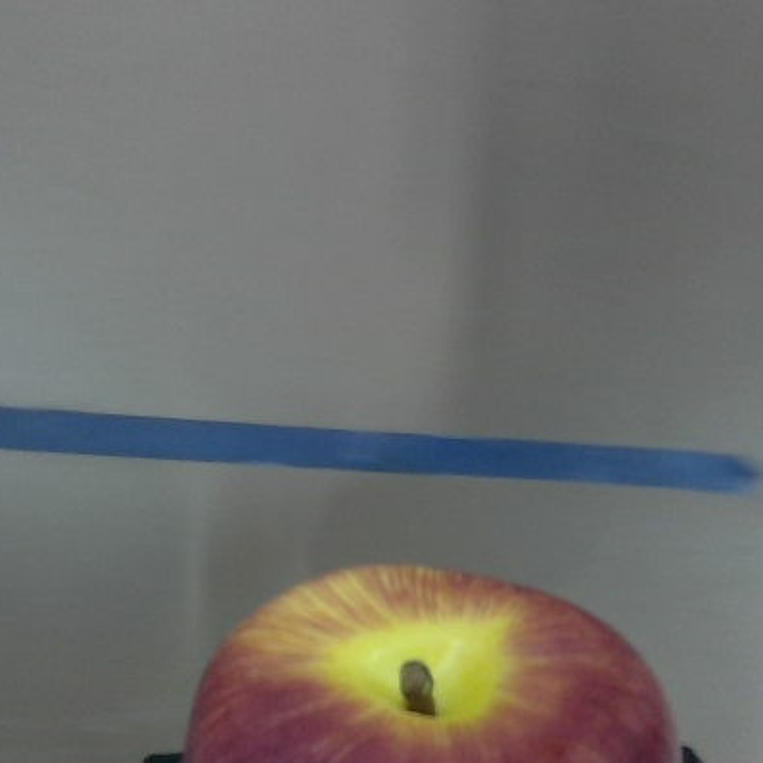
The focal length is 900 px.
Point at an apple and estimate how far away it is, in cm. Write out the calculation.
Pixel: (422, 742)
Opposite edges: (186, 742), (677, 742)
Span in pixels = 677 - 186 = 491 px
Real span: about 7.6 cm
Distance from the camera = focal length * real span / span in pixels = 900 * 7.6 / 491 = 13.9 cm
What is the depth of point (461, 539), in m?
0.236
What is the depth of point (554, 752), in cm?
13.0
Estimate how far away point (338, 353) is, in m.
0.221
